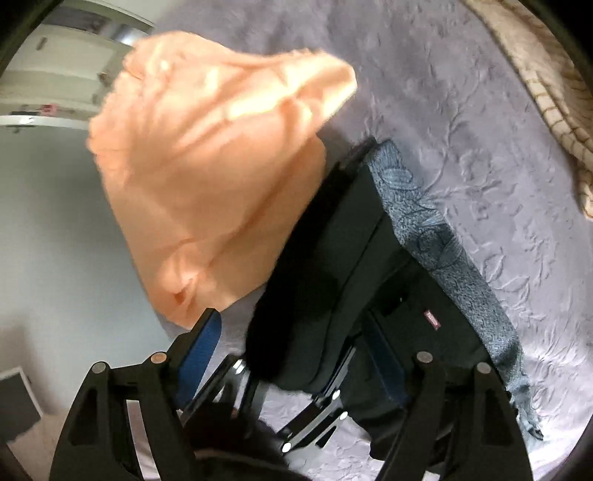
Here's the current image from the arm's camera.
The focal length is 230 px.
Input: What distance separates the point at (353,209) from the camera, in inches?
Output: ~5.8 in
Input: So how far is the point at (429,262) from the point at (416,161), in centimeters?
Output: ~8.8 cm
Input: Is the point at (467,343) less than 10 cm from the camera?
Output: no
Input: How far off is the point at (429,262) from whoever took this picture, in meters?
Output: ~0.171 m
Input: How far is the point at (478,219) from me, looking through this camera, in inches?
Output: ~6.0 in
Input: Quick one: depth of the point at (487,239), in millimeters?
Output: ~151 mm
